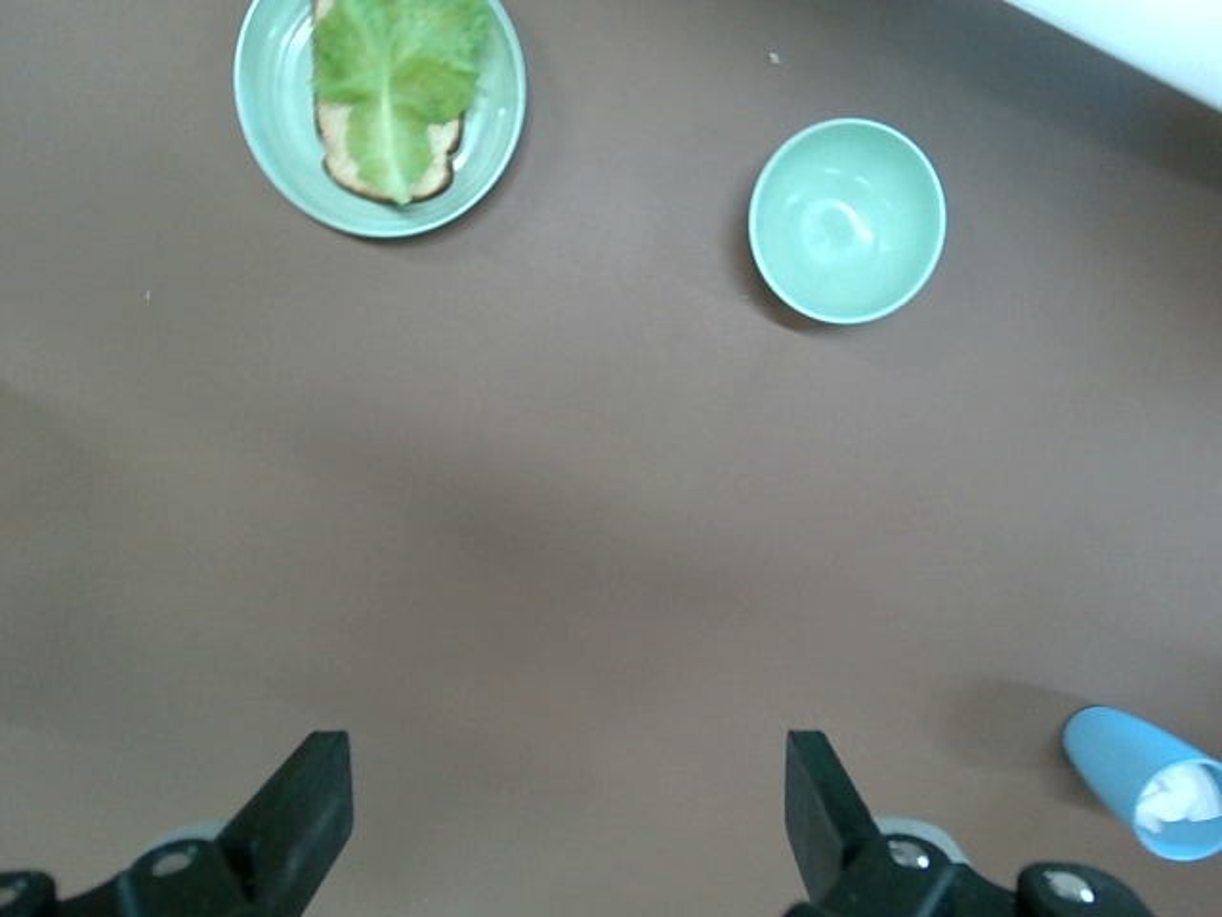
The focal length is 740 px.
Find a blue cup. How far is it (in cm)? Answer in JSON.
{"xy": [1159, 784], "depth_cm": 55.2}
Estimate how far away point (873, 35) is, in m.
0.526
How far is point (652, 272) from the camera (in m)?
0.552
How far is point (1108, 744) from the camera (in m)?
0.573
